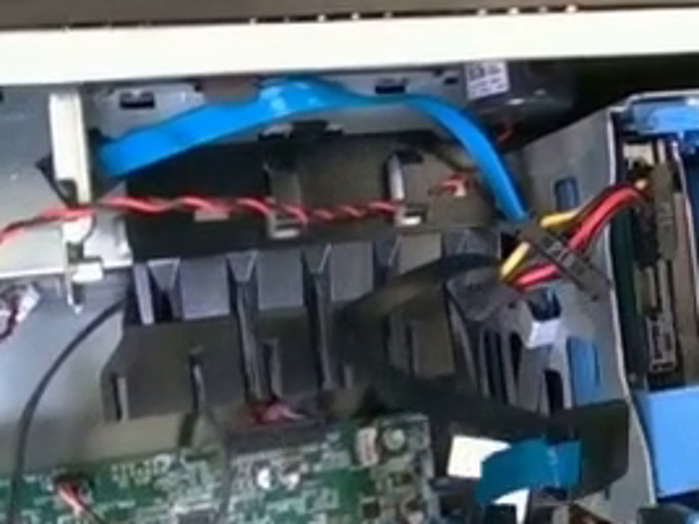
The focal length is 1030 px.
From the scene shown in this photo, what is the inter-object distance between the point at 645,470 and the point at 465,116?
104 mm

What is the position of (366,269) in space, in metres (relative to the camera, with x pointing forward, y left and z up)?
(0.296, -0.006, -0.002)

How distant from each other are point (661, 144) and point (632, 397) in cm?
6.6

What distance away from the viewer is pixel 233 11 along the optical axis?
22.2cm

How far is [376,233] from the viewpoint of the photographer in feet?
0.961

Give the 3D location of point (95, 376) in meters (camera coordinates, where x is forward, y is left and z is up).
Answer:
(0.367, 0.085, -0.039)

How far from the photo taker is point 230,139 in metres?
0.286

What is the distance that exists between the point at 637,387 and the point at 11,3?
0.172 m

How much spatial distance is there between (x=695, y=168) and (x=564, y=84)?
56 mm

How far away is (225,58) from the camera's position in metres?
0.221

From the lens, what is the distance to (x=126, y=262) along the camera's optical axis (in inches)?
11.19

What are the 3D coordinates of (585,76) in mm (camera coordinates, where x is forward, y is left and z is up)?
(264, -62, 49)

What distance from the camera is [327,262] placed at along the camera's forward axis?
0.294 metres

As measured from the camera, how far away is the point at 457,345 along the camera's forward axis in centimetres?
31.5

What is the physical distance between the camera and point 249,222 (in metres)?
0.287

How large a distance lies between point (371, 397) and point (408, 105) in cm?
14.7

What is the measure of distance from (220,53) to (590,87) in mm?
102

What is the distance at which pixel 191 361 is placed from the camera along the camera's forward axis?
0.292m
